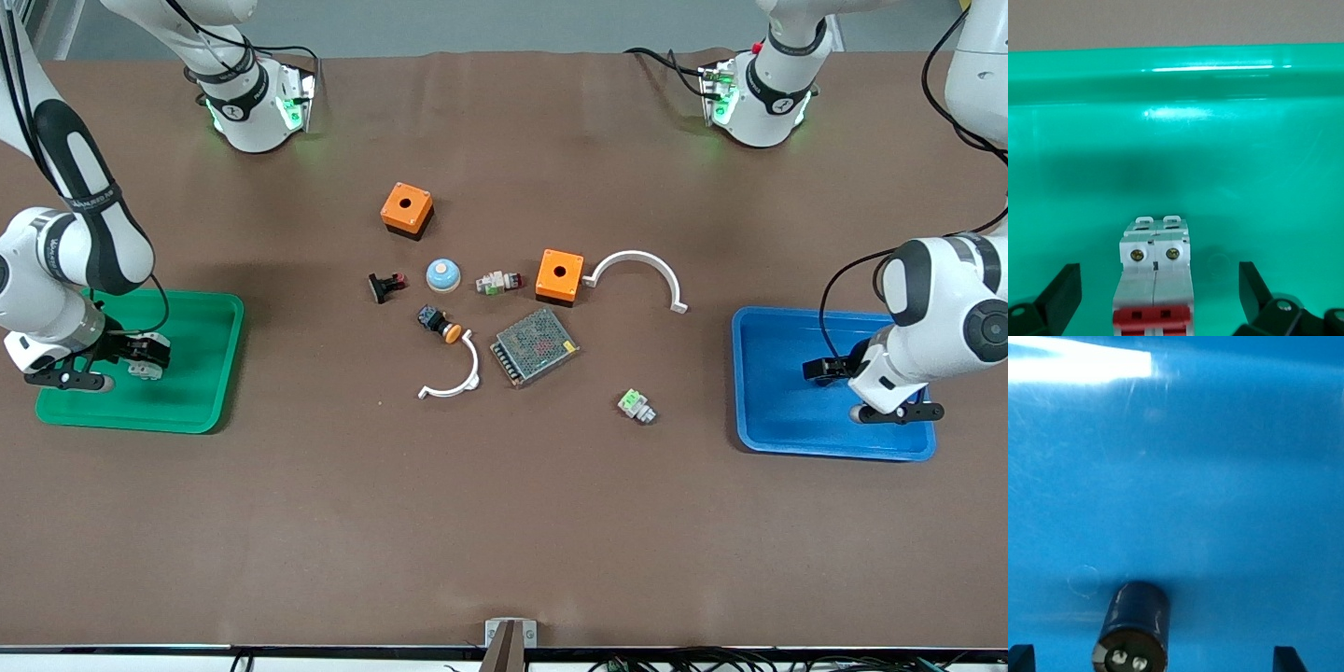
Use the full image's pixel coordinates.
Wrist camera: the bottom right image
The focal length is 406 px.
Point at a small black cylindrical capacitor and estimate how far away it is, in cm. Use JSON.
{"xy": [1131, 638], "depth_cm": 15.6}
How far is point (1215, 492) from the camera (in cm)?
18.1
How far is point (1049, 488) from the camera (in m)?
0.181
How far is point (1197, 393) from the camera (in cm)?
16.9
